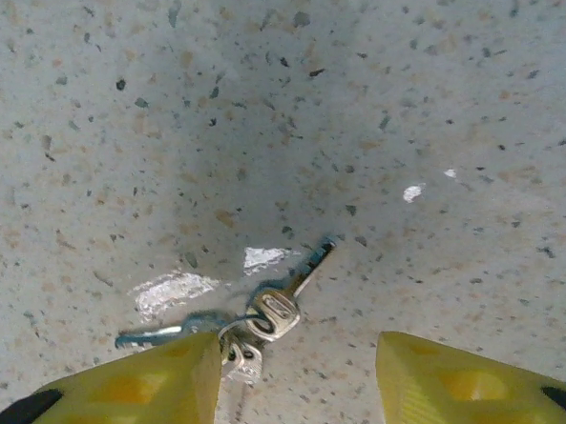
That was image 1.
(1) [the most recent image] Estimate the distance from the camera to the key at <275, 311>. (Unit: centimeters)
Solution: 10.9
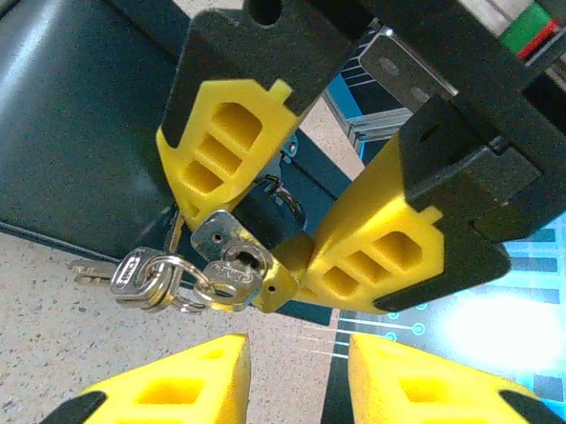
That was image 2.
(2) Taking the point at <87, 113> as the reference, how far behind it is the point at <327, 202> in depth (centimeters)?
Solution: 9.9
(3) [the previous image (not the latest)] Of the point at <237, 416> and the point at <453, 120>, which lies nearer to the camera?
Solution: point at <453, 120>
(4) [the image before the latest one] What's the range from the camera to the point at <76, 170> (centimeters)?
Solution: 9.3
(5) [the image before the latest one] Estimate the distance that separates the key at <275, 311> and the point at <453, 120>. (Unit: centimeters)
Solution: 7.0
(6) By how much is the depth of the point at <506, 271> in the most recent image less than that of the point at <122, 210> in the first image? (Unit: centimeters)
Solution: 2.5
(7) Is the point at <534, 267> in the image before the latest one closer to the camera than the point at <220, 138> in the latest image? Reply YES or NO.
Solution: NO
